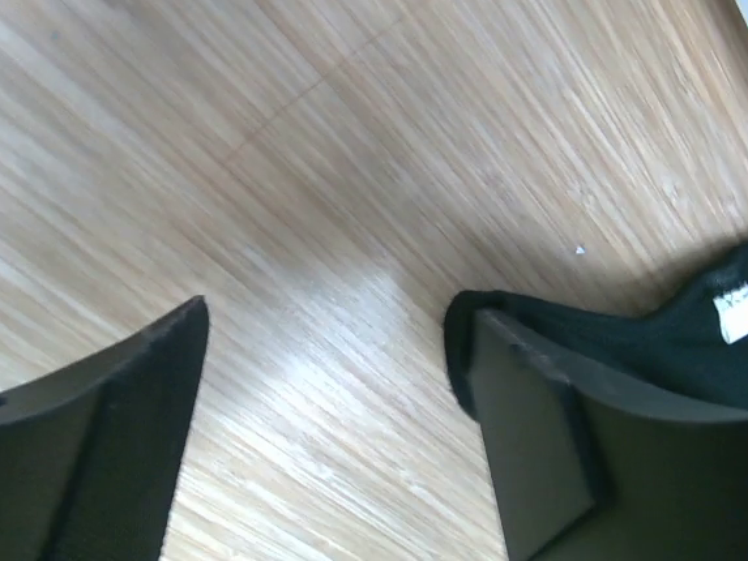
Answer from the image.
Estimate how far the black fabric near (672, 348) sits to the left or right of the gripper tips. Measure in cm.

13.2 right

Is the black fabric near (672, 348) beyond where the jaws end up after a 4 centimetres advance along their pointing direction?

No.

